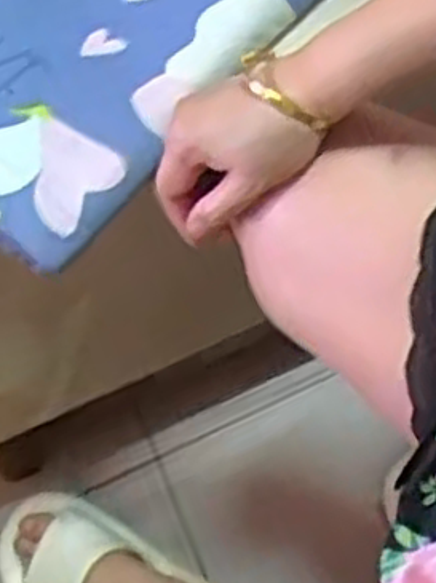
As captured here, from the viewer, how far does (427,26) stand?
53.7 centimetres

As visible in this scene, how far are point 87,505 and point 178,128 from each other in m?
0.508

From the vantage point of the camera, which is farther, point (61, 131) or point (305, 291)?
point (61, 131)

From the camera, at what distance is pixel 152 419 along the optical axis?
1107 mm

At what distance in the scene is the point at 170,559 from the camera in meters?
0.971

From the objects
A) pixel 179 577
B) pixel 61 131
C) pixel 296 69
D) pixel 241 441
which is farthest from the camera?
pixel 241 441

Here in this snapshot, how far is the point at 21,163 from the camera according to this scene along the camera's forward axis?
2.299 feet

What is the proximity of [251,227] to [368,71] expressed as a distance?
12.1 cm

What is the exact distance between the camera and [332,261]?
23.94 inches

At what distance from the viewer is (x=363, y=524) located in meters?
1.029

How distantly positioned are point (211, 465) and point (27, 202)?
467 millimetres

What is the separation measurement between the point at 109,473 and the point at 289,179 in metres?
0.556

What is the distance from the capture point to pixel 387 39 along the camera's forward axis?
0.546m

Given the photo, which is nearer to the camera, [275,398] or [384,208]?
[384,208]

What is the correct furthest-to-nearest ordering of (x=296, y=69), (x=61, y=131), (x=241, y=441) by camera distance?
(x=241, y=441), (x=61, y=131), (x=296, y=69)

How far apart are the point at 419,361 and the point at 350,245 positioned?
0.262ft

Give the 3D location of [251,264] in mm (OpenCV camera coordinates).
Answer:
(21, -17, 628)

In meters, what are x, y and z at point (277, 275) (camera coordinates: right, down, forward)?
(0.036, -0.010, 0.620)

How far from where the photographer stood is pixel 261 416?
1.099m

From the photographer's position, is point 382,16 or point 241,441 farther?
point 241,441

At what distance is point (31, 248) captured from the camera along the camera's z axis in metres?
0.691

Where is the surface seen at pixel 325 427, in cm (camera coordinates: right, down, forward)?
(11.3, 14.2, 107.9)

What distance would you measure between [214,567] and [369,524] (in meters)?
0.158
